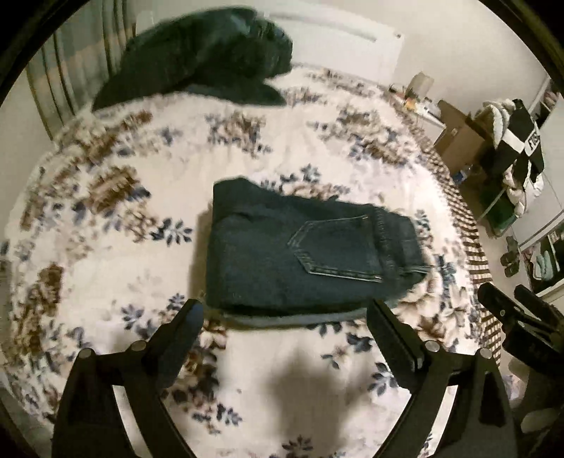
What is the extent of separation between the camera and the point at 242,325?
0.295m

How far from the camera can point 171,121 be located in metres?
0.514

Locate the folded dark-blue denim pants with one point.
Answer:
(303,247)

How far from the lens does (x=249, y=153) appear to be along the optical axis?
48.6 centimetres

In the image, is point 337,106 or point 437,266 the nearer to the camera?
point 437,266

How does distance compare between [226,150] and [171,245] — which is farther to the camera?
[226,150]

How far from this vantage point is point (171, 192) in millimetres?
386

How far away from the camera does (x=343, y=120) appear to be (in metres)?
0.678

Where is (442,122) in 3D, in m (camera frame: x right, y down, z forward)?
(1.271, -0.940, 1.174)

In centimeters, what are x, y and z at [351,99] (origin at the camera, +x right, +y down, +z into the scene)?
(32.2, -67.3, 83.2)

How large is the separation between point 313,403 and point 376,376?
12.0 centimetres

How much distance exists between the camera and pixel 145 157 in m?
0.424

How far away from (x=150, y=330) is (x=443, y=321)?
546 millimetres

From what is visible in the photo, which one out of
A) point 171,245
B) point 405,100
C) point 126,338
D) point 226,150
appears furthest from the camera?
point 405,100

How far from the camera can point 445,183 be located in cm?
59.2

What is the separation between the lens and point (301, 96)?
73.8 cm

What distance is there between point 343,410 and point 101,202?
0.613m

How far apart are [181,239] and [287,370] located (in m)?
0.274
